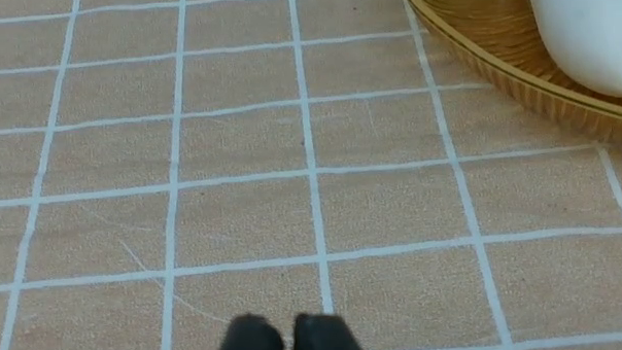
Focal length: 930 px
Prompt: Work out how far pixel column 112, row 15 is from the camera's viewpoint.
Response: 394 mm.

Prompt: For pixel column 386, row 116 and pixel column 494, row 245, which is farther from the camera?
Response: Pixel column 386, row 116.

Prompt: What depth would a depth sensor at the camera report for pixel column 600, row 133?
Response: 291 mm.

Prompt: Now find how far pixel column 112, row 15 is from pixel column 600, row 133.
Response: 210 mm.

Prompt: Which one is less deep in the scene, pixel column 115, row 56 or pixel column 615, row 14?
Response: Pixel column 615, row 14.

